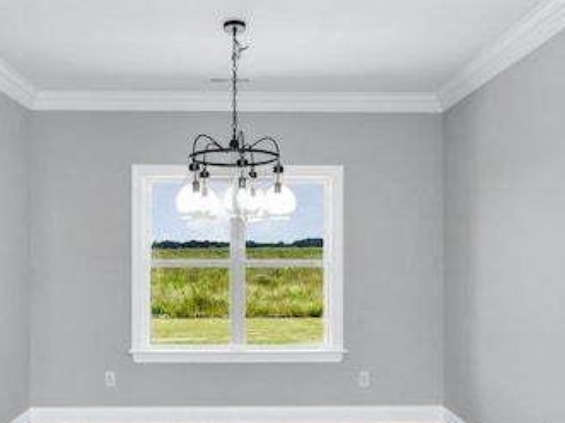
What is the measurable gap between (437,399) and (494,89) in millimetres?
2543

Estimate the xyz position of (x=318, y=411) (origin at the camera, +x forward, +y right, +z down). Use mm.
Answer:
(5225, 291, 1652)

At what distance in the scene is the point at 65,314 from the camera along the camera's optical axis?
5122mm

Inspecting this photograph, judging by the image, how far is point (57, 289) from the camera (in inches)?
202

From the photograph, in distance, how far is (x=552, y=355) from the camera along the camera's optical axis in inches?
137

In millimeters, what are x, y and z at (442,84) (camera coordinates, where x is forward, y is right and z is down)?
(5084, 1224, -967)

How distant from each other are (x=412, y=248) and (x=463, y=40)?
188 centimetres

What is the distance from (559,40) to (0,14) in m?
2.98

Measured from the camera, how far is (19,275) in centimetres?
488

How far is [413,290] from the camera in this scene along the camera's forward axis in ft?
17.6

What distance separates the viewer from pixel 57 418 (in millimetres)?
5054

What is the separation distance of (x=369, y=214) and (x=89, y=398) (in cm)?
274

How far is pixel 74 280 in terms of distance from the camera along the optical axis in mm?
5146

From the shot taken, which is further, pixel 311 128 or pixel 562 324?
pixel 311 128

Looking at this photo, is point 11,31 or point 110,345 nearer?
point 11,31

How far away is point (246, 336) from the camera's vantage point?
5.37 meters

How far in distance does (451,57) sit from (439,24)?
0.65m

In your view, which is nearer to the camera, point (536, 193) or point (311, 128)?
point (536, 193)

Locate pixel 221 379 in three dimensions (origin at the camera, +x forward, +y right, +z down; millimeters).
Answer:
(5214, -509, 1387)

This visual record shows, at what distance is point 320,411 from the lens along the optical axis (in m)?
5.23

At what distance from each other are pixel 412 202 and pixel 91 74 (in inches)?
107
